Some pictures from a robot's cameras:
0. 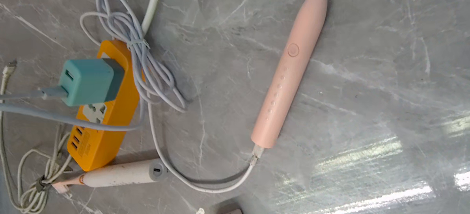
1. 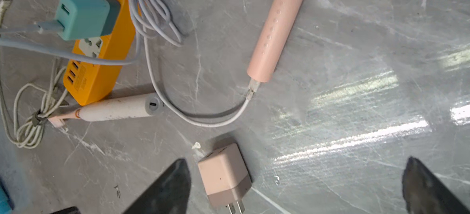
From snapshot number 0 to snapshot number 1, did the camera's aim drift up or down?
down
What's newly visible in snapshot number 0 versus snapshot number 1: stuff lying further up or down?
up
